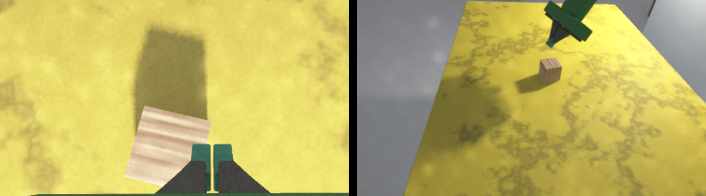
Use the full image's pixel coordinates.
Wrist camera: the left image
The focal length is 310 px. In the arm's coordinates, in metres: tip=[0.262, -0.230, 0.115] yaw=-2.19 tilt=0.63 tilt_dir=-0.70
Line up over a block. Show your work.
Block: at (164, 144)
Spot straight below the gripper: (205, 157)
Gap right in the picture ≈ -0.025 m
Gap up in the picture ≈ 0.006 m
Picture right, in the arm's axes = (cos(yaw), sin(yaw)) = (cos(-2.19), sin(-2.19)) = (-0.580, -0.814)
Picture up, in the arm's axes = (-sin(yaw), cos(yaw)) = (0.814, -0.580)
Move = gap right · picture right + gap up · picture up = -0.025 · (-0.580, -0.814) + 0.006 · (0.814, -0.580) = (0.019, 0.017) m
Goal = tip + move = (0.262, -0.230) + (0.019, 0.017) = (0.281, -0.213) m
Length of the move = √(0.019² + 0.017²) = 0.025 m
Lined up before moving (within 0.02 m)? 0.025 ≥ 0.02, so no
